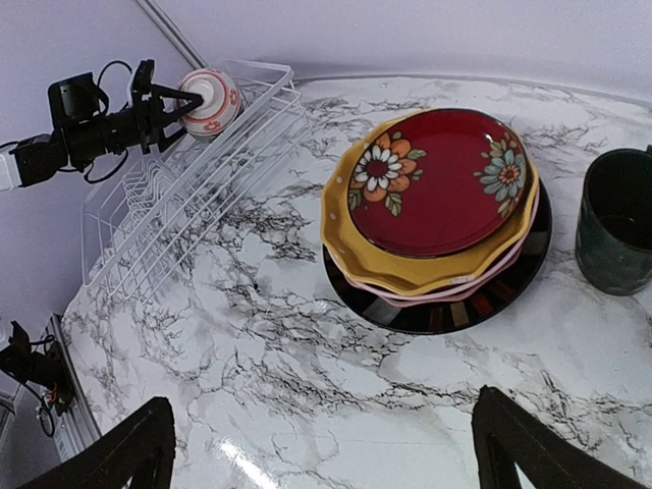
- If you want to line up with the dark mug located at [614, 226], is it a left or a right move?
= right
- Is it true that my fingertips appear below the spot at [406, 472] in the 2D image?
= no
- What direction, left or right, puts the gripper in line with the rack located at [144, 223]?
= left
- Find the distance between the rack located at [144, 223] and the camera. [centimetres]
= 41.0
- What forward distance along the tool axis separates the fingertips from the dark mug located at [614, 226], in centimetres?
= 15.3
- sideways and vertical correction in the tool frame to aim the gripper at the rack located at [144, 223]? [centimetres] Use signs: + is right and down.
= -22.3, 7.5
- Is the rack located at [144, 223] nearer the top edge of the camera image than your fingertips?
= yes
